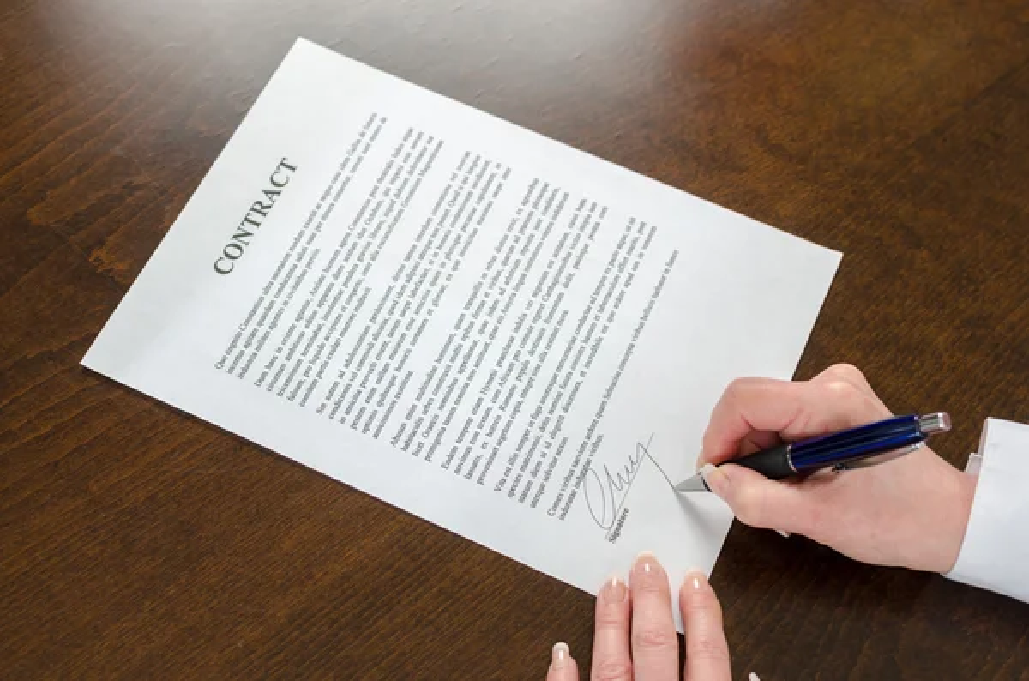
Judging by eye, the ballpoint pen at (837, 450) is 648 millimeters from the camera.
The real-world width of the pen clip is close to 4 millimeters.
The real-world width of the contract document is close to 218 millimeters.
The estimated length of the pen clip is 40 millimeters.
